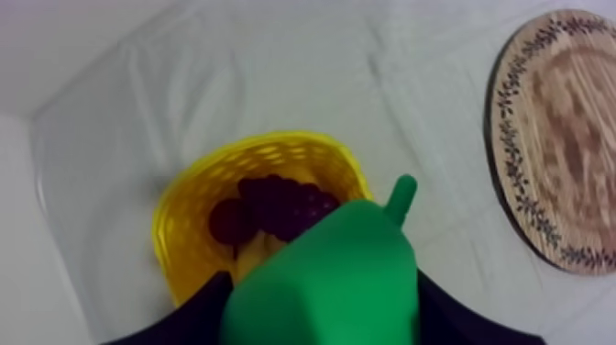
Relative to the yellow basket at 174,216, is the camera's pointing error a rightward one?
(A) yes (B) no
Answer:
(A) yes
Compared with panning right, does panning the camera left carry less or more chance of the yellow basket at 174,216 blocking the middle of the view?
(A) more (B) less
Answer:
(A) more
